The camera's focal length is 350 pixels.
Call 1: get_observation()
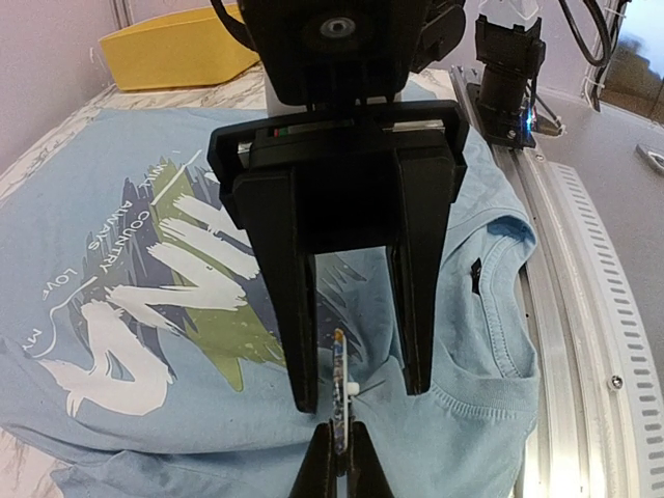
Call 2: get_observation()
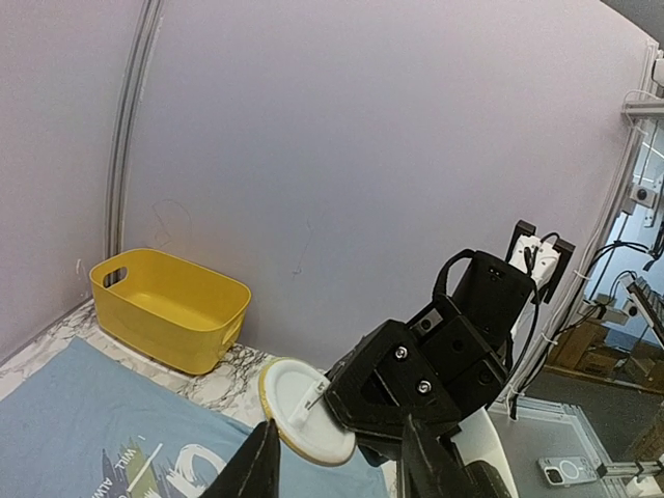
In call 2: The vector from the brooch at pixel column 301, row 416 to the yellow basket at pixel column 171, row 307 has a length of 738 mm.
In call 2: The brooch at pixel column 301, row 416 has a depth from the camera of 104 mm.
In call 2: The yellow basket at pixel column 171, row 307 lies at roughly 737 mm from the camera.
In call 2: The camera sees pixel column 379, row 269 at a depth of 684 mm.
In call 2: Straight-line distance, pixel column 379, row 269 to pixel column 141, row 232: 546 mm.
